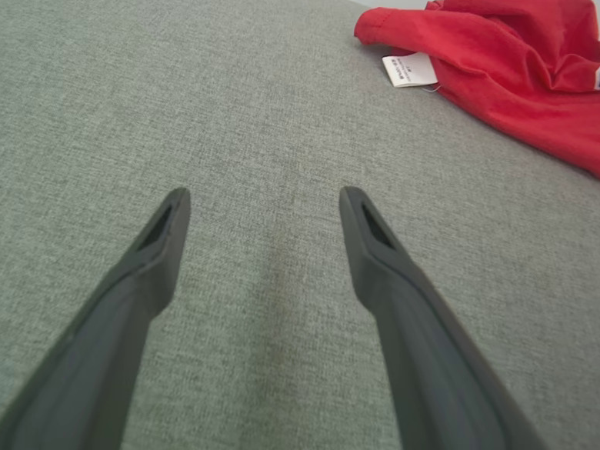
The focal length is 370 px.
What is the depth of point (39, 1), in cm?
22.2
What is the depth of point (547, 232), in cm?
18.6
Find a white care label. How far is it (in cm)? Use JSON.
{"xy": [408, 68], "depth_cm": 24.7}
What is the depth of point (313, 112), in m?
0.20
